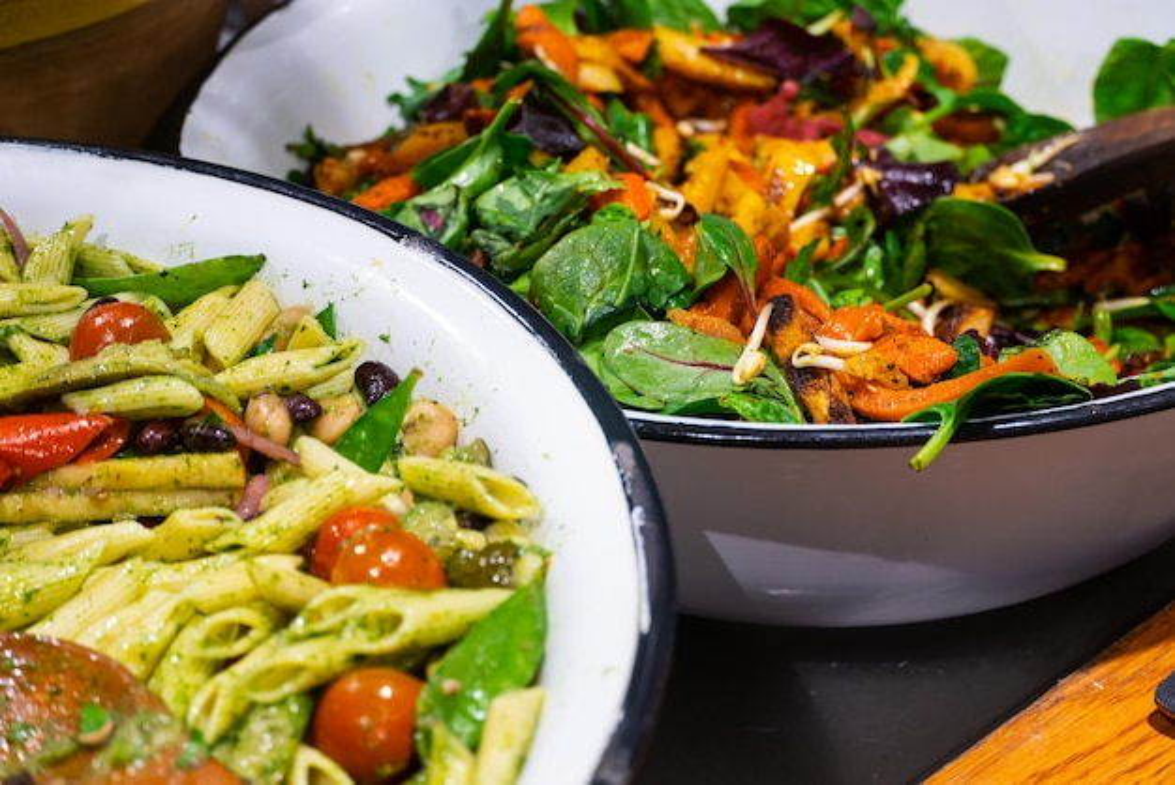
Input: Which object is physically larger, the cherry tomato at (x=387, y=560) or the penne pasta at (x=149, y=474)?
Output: penne pasta
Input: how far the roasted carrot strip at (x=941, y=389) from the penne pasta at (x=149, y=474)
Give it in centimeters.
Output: 21.9
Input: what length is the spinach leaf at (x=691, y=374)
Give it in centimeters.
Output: 5.9
